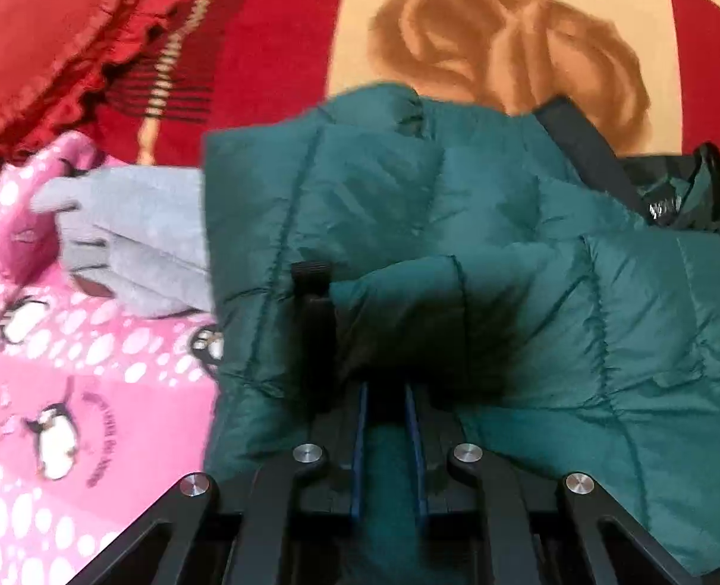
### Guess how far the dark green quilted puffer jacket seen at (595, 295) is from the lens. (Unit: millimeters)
111 millimeters.

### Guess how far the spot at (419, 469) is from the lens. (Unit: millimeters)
74 millimeters.

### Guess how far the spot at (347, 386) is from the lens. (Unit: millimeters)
107 millimeters.

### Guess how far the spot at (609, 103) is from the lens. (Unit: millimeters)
186 millimeters.

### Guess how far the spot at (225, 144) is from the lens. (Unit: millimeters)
138 millimeters.

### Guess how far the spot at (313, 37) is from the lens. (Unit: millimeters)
204 millimeters.

